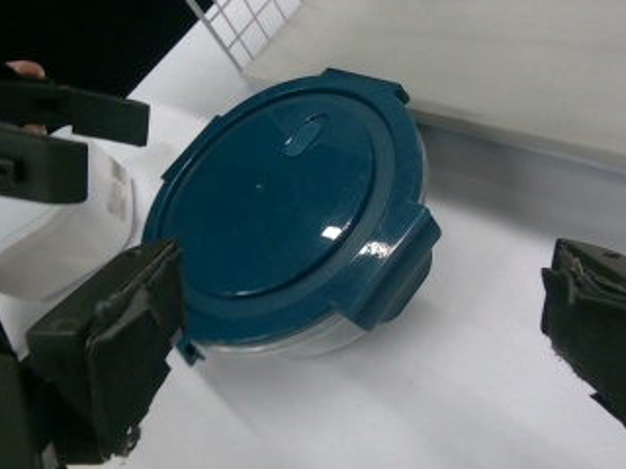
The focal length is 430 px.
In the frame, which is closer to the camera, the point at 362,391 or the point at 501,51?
the point at 362,391

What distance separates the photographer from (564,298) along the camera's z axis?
0.271 ft

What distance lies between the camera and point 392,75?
0.936 ft

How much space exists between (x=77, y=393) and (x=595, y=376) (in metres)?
0.09

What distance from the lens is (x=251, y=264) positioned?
7.08 inches

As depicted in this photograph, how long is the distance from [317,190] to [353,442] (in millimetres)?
115

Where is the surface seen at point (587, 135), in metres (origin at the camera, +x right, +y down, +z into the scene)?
(0.133, -0.048, 0.200)

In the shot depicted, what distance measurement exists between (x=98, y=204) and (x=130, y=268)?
0.867ft

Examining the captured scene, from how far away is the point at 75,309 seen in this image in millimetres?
67

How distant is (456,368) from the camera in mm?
188

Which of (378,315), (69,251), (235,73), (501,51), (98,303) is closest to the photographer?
(98,303)

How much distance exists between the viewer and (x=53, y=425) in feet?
0.21

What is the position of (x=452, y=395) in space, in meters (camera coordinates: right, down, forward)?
(0.061, 0.071, 0.183)

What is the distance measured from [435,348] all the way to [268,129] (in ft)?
0.45

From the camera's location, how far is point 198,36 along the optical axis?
18.84 inches

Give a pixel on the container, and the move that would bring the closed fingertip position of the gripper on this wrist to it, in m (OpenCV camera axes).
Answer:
(290, 219), offset (-0.022, -0.013, 0.069)

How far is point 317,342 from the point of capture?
0.550ft

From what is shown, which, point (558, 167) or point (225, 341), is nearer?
point (225, 341)
